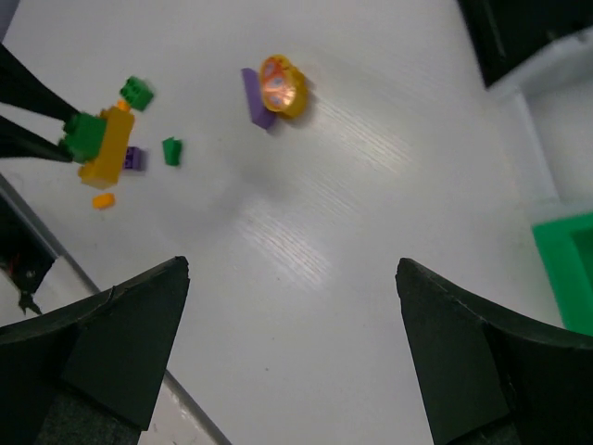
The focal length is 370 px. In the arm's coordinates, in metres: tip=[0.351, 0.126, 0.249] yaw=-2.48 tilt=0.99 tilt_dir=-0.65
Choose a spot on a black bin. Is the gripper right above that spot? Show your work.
Black bin: pixel (528, 31)
Where the gripper would land: (387, 254)
Error right in the picture: about 0.121 m
Error up in the picture: about 0.173 m
Picture right, in the arm's axes = (cos(yaw), sin(yaw)) = (cos(-2.48), sin(-2.48)) = (-0.789, -0.614)
Picture up, in the arm's axes = (-sin(yaw), cos(yaw)) = (0.614, -0.789)
Move = error right * picture right + error up * picture up = 0.121 * (-0.789, -0.614) + 0.173 * (0.614, -0.789) = (0.011, -0.211) m
New position = tip + move = (0.351, 0.126) + (0.011, -0.211) = (0.362, -0.085) m
Length of the move = sqrt(0.011^2 + (-0.211)^2) = 0.211 m
Lined up (within 0.02 m)? 0.211 >= 0.02, so no
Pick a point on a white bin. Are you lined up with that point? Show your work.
White bin: pixel (565, 103)
Where the gripper would land: (387, 254)
Error right in the picture: about 0.155 m
Error up in the picture: about 0.131 m
Picture right, in the arm's axes = (cos(yaw), sin(yaw)) = (cos(-2.48), sin(-2.48)) = (-0.789, -0.614)
Picture up, in the arm's axes = (-sin(yaw), cos(yaw)) = (0.614, -0.789)
Move = error right * picture right + error up * picture up = 0.155 * (-0.789, -0.614) + 0.131 * (0.614, -0.789) = (-0.042, -0.199) m
New position = tip + move = (0.351, 0.126) + (-0.042, -0.199) = (0.309, -0.073) m
Length of the move = sqrt((-0.042)^2 + (-0.199)^2) = 0.203 m
Lined up (within 0.02 m)? 0.203 >= 0.02, so no
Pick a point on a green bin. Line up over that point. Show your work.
Green bin: pixel (565, 269)
Where the gripper would land: (387, 254)
Error right in the picture: about 0.141 m
Error up in the picture: about -0.010 m
Picture right, in the arm's axes = (cos(yaw), sin(yaw)) = (cos(-2.48), sin(-2.48)) = (-0.789, -0.614)
Picture up, in the arm's axes = (-sin(yaw), cos(yaw)) = (0.614, -0.789)
Move = error right * picture right + error up * picture up = 0.141 * (-0.789, -0.614) + (-0.010) * (0.614, -0.789) = (-0.117, -0.079) m
New position = tip + move = (0.351, 0.126) + (-0.117, -0.079) = (0.234, 0.047) m
Length of the move = sqrt((-0.117)^2 + (-0.079)^2) = 0.141 m
Already lined up (within 0.02 m)? 0.141 >= 0.02, so no
